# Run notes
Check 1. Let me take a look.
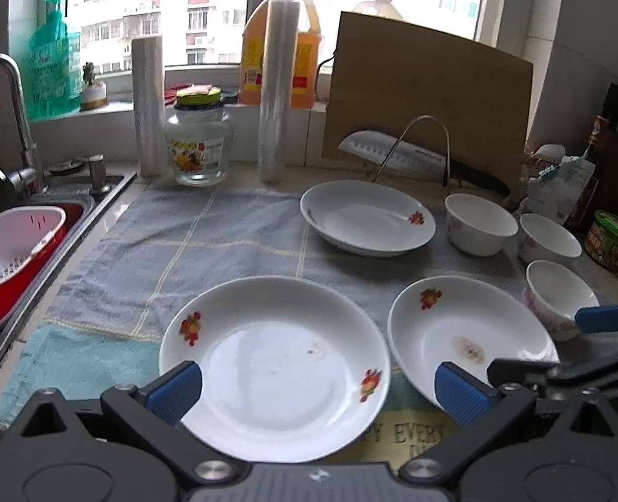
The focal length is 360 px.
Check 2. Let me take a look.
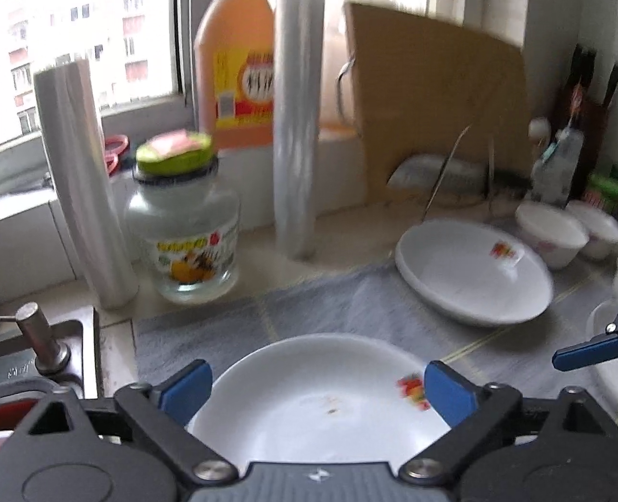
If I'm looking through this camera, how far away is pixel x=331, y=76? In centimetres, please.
That's 41.2 cm.
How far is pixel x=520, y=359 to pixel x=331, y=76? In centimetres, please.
Around 38.3 cm, point to point.
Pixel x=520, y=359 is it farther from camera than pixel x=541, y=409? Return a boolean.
True
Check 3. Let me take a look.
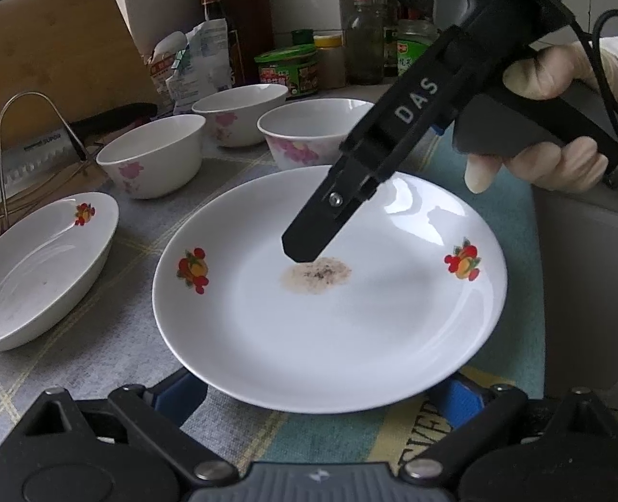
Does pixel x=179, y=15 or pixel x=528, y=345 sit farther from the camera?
That would be pixel x=179, y=15.
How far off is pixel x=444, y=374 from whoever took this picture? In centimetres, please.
I'd say 10.9 cm.
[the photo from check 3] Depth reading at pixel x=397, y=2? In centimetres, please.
57.5 cm from the camera.
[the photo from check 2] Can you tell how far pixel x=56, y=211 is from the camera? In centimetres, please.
The depth is 32.2 cm.
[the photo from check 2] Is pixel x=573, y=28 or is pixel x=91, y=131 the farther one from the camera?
Pixel x=573, y=28.
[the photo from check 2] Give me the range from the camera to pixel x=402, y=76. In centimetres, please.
Approximately 38.7 cm.
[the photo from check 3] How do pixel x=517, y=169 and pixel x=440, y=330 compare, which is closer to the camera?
Closer: pixel x=440, y=330
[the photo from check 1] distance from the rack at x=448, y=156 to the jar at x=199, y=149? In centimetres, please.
About 38.4 cm.
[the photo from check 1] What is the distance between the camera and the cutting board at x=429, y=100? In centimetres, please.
51.8 cm.
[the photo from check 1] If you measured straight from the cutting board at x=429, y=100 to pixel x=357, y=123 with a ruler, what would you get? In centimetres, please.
roughly 12.5 cm
